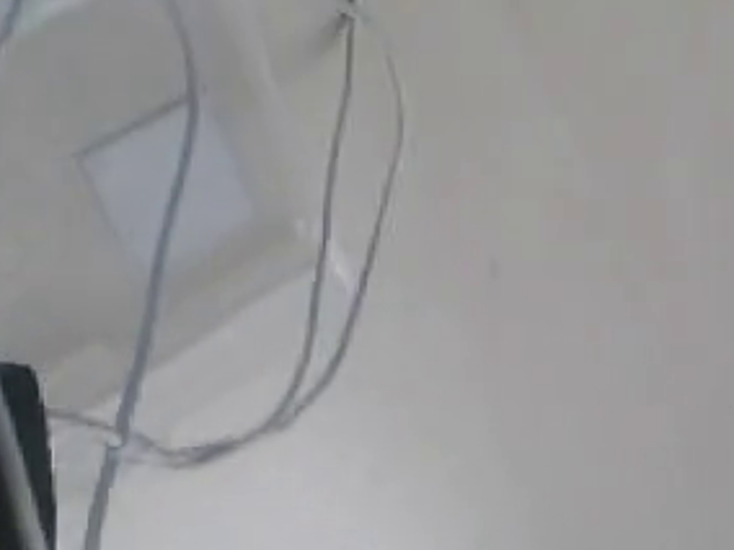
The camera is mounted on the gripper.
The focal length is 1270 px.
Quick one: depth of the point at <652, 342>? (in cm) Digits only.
37.0

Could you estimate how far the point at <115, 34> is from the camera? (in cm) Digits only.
22.8

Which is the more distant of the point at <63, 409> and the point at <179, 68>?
point at <179, 68>

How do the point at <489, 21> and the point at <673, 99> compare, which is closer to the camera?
point at <489, 21>

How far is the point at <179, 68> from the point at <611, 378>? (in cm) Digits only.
17.9

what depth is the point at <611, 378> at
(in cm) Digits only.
36.7

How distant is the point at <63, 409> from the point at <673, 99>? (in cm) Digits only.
24.1

